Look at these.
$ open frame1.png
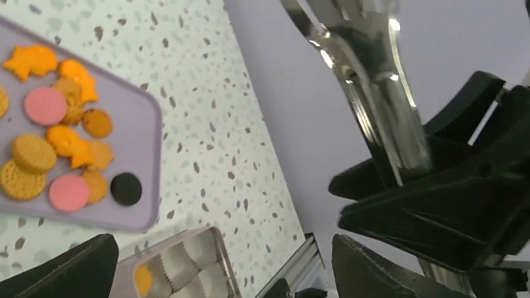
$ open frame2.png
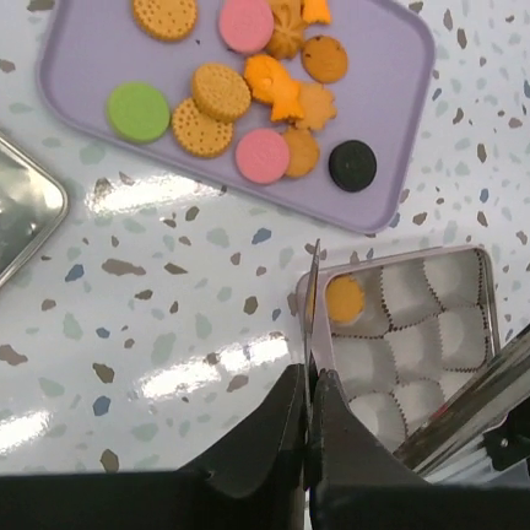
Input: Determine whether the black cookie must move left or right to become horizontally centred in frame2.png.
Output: left
